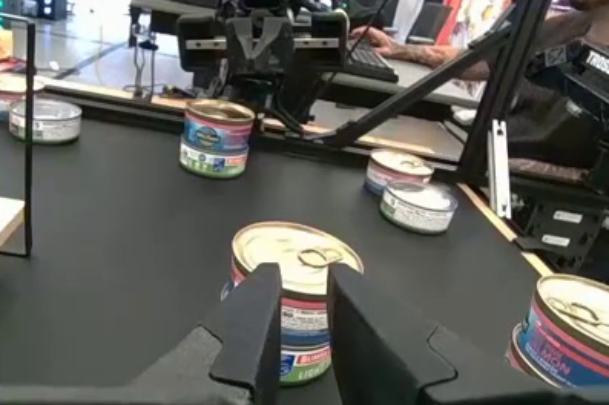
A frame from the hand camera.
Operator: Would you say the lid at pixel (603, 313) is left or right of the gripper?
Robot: Pretty sure it's right.
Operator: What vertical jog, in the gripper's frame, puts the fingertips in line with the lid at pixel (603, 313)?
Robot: You'd move 113mm down.
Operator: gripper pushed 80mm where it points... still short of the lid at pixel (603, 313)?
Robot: Yes
